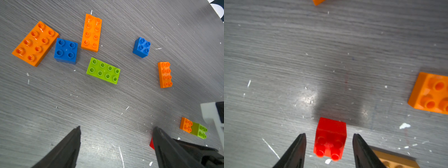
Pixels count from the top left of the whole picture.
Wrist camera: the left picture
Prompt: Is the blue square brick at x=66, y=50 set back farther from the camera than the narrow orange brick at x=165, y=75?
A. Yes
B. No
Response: B.

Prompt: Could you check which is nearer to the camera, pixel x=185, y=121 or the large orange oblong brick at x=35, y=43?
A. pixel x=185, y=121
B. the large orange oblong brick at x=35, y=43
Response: B.

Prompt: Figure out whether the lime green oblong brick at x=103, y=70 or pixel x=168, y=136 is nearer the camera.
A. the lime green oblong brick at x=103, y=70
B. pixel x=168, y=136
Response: B.

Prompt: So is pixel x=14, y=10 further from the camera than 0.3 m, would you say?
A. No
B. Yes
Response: A.

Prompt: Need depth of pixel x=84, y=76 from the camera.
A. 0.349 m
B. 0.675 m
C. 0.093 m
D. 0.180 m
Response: D.

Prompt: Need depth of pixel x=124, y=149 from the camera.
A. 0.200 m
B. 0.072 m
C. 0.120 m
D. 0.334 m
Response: A.

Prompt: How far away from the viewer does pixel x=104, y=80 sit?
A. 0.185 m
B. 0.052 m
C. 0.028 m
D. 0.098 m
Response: A.

